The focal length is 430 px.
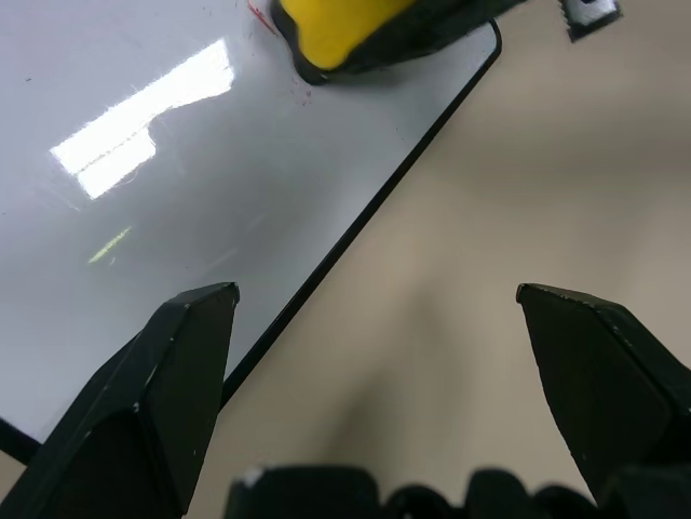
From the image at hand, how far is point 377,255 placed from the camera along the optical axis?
0.16m

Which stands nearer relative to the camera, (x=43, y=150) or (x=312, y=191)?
(x=43, y=150)

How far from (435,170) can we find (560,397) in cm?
11.8

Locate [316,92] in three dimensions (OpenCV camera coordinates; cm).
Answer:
(-1.0, -6.1, 15.3)

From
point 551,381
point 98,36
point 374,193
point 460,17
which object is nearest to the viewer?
point 551,381

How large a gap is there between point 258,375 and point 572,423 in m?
0.08

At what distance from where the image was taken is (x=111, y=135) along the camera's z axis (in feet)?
0.37

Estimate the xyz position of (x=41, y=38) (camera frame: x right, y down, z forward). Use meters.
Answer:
(-0.075, -0.056, 0.105)

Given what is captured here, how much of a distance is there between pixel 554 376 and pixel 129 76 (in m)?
0.13

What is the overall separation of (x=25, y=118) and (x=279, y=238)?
0.07 metres

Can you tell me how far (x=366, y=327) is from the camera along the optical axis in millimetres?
148

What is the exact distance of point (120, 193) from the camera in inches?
4.38

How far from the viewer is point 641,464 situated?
0.06 meters

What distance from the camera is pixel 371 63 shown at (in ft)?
0.48

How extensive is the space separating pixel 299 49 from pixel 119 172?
7.5cm

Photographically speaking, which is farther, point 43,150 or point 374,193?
point 374,193

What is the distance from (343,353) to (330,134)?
3.05 inches

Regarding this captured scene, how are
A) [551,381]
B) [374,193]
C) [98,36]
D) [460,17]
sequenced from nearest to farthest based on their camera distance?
[551,381] → [98,36] → [460,17] → [374,193]

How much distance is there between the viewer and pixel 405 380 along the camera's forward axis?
14.8cm

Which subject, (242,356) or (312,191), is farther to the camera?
(312,191)

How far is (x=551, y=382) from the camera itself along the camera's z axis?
3.53 inches

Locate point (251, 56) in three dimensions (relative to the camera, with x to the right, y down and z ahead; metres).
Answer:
(-0.031, -0.067, 0.139)

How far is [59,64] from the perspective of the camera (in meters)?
0.11
